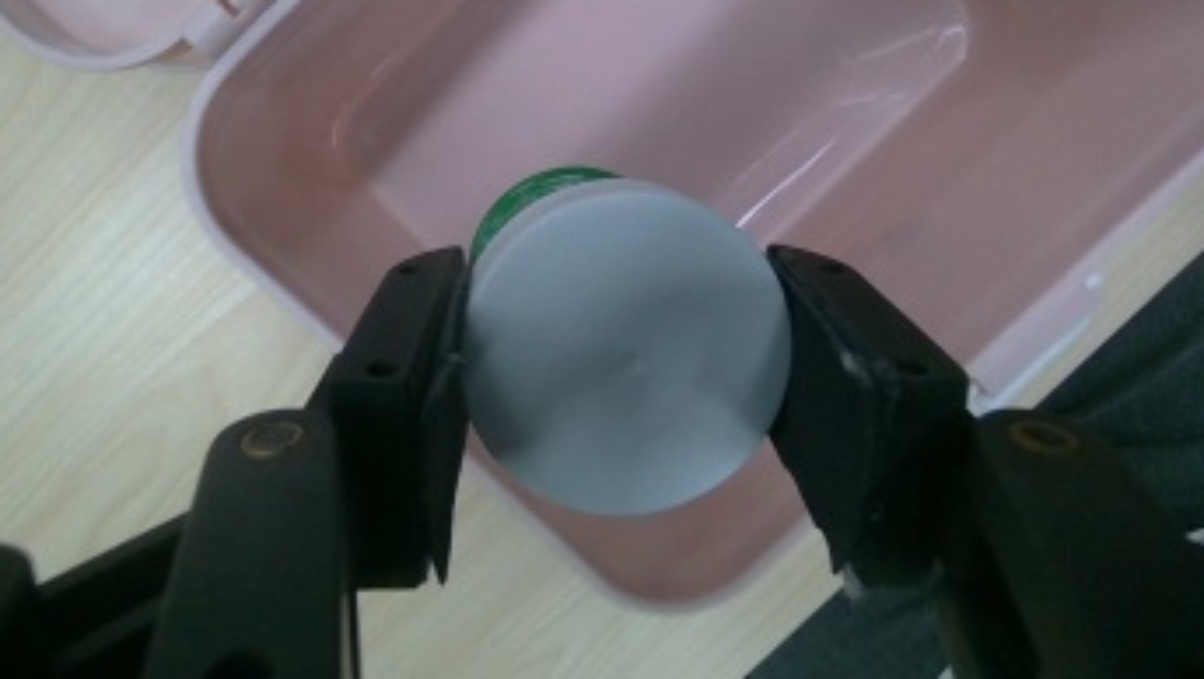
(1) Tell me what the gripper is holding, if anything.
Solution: The gripper is holding a container with a grey lid and a bit of green visible beneath it.
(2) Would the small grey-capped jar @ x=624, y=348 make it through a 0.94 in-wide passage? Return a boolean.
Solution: false
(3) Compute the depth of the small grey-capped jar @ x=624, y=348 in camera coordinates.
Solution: Depth: 3.6 in.
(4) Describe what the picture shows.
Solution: A black gripper holds a grey-lidded container over an open pink box on a light wooden surface, with dark fabric at the right.
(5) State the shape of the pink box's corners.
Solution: The pink box's corners are rounded.
